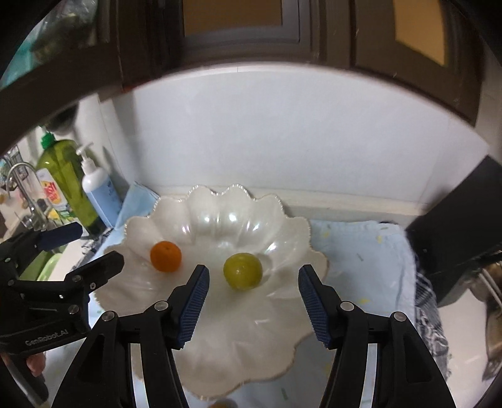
The span of the green fruit from edge to edge is 48 millimeters.
As the crow flies, the green fruit at column 242, row 271 to the bowl at column 237, row 351 is 94 millimeters.
From the viewpoint of this photo, the green fruit is 215 millimeters away.
